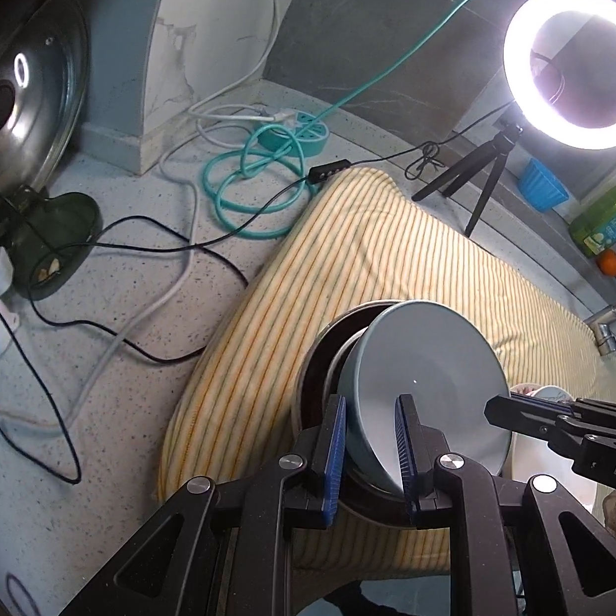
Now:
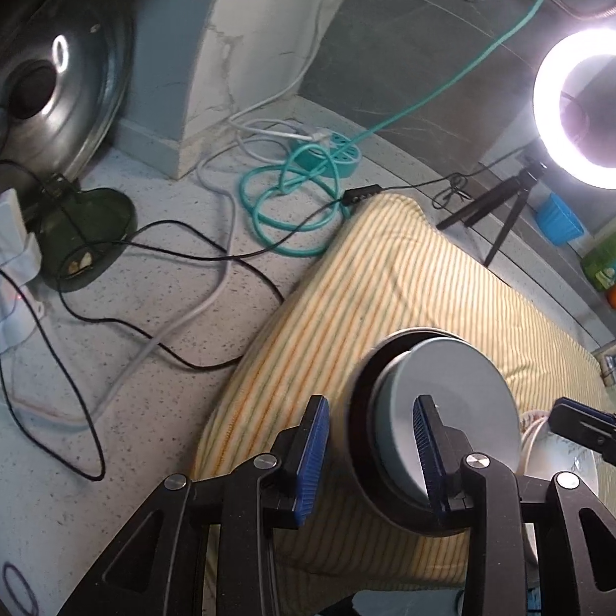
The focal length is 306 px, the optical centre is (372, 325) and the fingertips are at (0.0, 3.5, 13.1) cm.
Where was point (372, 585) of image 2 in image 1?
[363, 576]
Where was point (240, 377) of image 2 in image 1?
[201, 367]
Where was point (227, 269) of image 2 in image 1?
[190, 259]
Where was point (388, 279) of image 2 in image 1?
[357, 254]
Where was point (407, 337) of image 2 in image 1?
[374, 310]
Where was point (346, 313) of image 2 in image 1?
[310, 292]
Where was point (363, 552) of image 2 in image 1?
[341, 546]
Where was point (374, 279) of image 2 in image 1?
[341, 255]
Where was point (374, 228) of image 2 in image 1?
[341, 203]
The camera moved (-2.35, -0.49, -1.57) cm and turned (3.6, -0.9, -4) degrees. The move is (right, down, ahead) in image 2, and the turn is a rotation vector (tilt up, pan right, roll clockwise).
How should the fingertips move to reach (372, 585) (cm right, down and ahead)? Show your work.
Same point in image 1: (363, 576)
Lens distortion: too large to triangulate
Estimated depth ≈ 18.4 cm
Right of the camera ≈ 0.0 cm
Down from the camera ≈ 21.5 cm
Offset = (right, down, depth) - fingertips = (0.0, 21.5, 18.4) - (0.0, 3.5, 13.1) = (0.0, 18.0, 5.3) cm
Would closing now pinch that exact spot? no
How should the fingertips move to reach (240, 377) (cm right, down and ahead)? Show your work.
Same point in image 1: (201, 367)
Lens distortion: too large to triangulate
Estimated depth ≈ 21.0 cm
Right of the camera ≈ -9.8 cm
Down from the camera ≈ 3.9 cm
Offset = (right, down, depth) - fingertips = (-9.8, 3.9, 21.0) - (0.0, 3.5, 13.1) = (-9.8, 0.4, 7.9) cm
Would closing now pinch that exact spot? no
